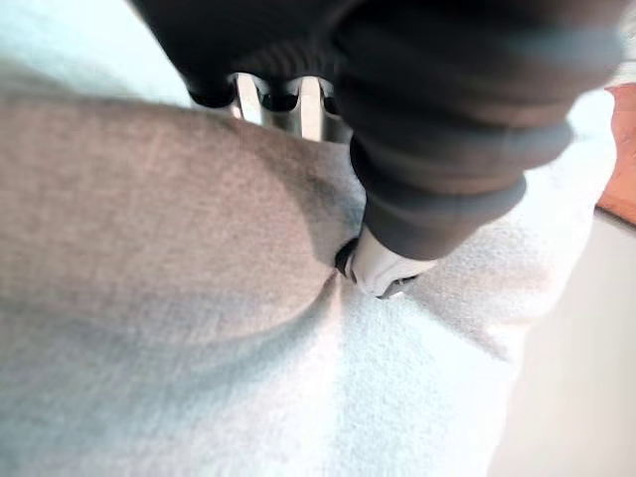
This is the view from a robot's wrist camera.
- camera proximity the cloth at (348, 363) vs point (370, 211): point (370, 211)
- point (222, 246) range from camera (cm): 11
- point (370, 211) ↔ the cloth at (348, 363) distance (cm): 7
- point (196, 365) camera depth (cm): 10
